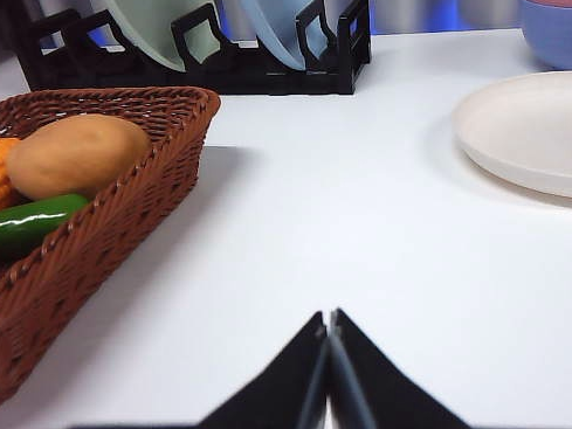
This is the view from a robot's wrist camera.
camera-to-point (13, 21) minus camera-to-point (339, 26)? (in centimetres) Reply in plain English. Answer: Point (13, 21) sits deeper in the scene than point (339, 26), by 30.6 centimeters.
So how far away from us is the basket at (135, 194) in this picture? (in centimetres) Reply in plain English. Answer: The picture puts the basket at (135, 194) at a depth of 31.1 centimeters.
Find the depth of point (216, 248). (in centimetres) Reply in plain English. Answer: The distance from the camera to point (216, 248) is 35.2 centimeters.
